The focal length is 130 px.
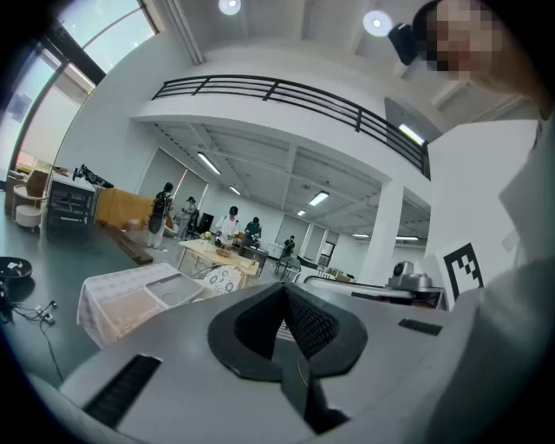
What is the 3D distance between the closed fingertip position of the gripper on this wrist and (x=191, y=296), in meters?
0.777

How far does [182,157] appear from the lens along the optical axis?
11.817 feet

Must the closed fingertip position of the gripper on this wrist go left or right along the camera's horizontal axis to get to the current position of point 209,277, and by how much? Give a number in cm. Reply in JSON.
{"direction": "left", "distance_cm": 64.6}

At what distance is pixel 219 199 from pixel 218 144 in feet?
8.922

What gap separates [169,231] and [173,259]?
1.696m

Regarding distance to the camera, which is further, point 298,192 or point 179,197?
point 179,197

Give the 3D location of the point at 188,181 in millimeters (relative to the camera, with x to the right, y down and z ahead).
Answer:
(-3593, -1566, 4490)

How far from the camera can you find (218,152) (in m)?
2.749

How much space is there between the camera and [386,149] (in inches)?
52.65

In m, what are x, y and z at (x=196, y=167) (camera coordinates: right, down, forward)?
(-3.214, -2.074, 4.399)

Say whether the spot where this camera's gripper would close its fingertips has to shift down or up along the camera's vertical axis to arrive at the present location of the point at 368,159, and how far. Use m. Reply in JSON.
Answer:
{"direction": "up", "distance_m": 0.803}

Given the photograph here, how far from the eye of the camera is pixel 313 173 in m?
2.517

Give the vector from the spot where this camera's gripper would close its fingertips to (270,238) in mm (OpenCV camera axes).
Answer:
(-347, 624, 4784)

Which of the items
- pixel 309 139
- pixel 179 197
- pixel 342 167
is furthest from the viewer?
pixel 179 197

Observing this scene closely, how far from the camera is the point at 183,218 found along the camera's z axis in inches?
151.80

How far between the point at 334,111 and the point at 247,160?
184.2cm

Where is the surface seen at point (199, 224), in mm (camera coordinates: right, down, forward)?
(-3174, 125, 4723)

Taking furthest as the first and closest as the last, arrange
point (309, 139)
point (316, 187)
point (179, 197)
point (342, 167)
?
point (179, 197) → point (316, 187) → point (342, 167) → point (309, 139)

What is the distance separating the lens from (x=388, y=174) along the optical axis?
1.330 m

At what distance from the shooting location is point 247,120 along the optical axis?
135.4 centimetres

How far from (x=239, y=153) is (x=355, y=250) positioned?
5.377 m

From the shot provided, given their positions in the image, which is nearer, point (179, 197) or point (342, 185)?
point (342, 185)

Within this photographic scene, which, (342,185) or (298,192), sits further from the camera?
(298,192)

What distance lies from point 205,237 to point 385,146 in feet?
10.510

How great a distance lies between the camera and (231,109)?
1.365 m

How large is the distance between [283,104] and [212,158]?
8.581ft

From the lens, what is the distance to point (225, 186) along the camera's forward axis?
4.981m
